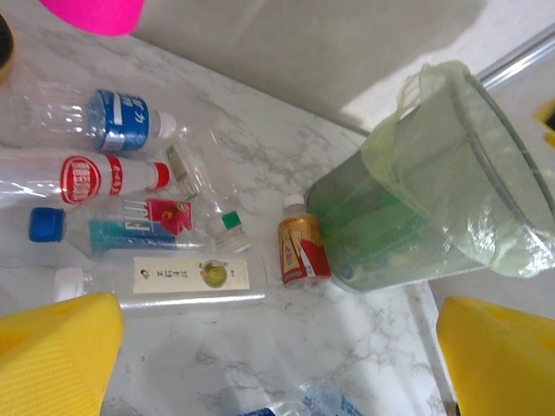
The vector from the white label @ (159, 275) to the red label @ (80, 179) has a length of 4.4 in.
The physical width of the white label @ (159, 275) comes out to 1.2 in.
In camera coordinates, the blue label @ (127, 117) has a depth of 14.0 in.
